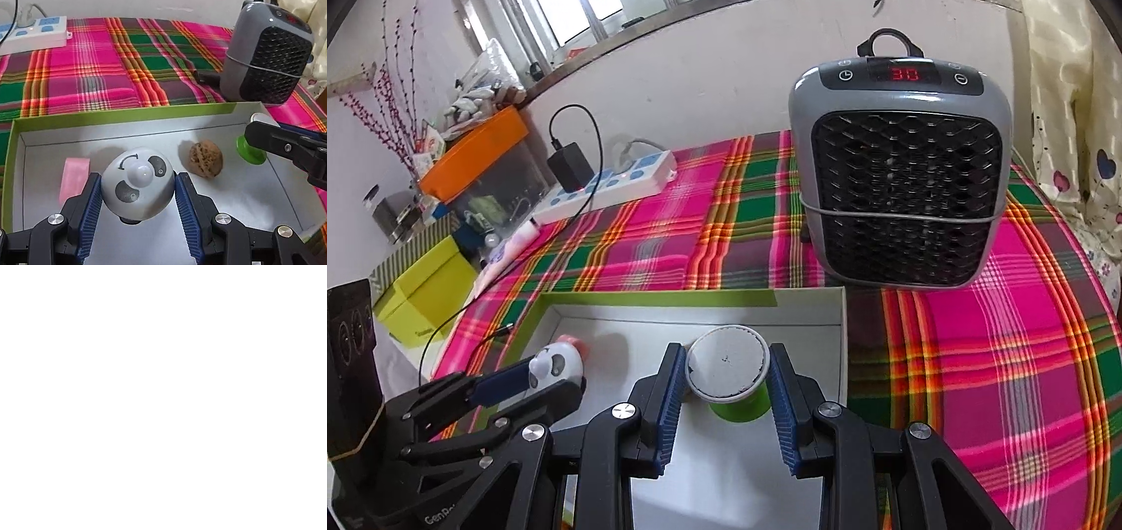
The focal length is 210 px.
> camera to the white panda-faced ball toy at column 138, row 183 distance pls
about 10.8 centimetres
> From the camera, how far is the green-rimmed white tray at column 14, row 131?
about 12.8 centimetres
> What depth would a depth sensor at the camera report for the walnut at column 206, row 159?
about 16.3 centimetres
> hey which is further back, point column 83, row 37 or point column 99, row 257
point column 83, row 37
> how far is the pink clip at column 75, row 178 from the white panda-faced ball toy at column 138, row 183 in real life
about 4.8 centimetres
> For the pink clip at column 75, row 178 and point column 286, row 194, whose distance to the camera is larger?
point column 286, row 194
